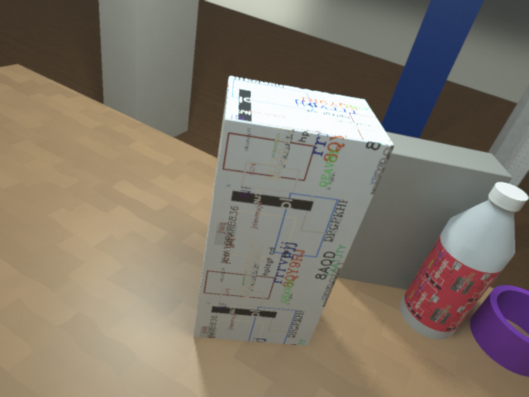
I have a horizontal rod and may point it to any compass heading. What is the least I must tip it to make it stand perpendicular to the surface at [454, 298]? roughly 0°
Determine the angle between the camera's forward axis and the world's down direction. roughly 55°
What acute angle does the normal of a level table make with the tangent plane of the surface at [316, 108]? roughly 90°
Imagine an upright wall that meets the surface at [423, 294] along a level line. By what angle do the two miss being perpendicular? roughly 90°
